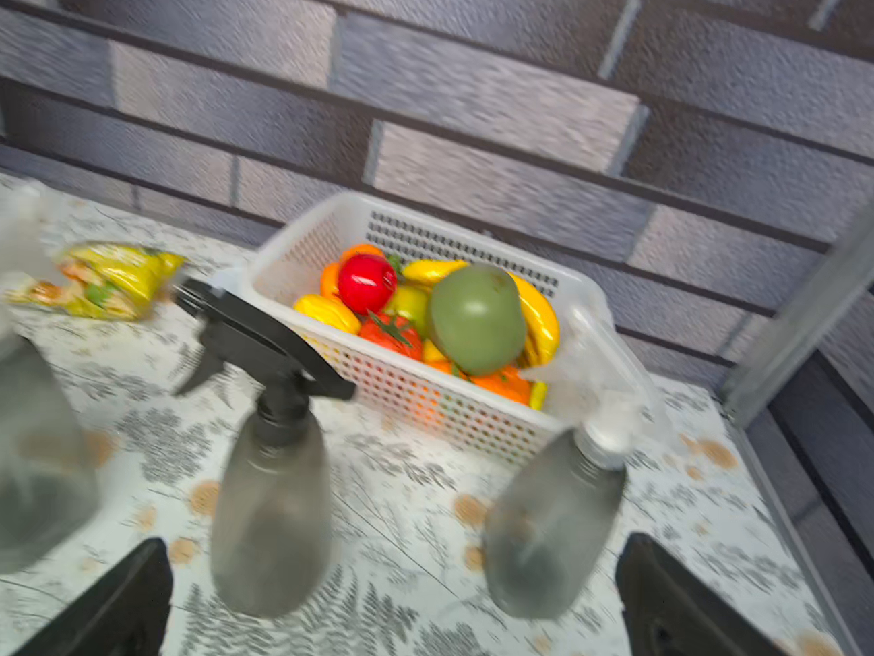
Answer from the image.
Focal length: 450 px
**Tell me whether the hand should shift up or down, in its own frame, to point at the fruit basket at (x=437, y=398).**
down

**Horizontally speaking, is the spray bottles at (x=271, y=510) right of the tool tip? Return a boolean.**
false

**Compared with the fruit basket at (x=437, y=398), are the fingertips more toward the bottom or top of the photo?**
bottom

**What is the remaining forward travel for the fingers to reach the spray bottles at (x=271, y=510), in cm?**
about 11.2 cm

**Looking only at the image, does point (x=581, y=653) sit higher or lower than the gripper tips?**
lower

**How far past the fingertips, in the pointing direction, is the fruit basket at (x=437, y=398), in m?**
about 0.256 m

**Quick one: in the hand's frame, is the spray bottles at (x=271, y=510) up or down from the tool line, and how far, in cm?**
11.8 cm down

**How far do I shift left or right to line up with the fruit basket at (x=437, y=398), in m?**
0.038 m to the right

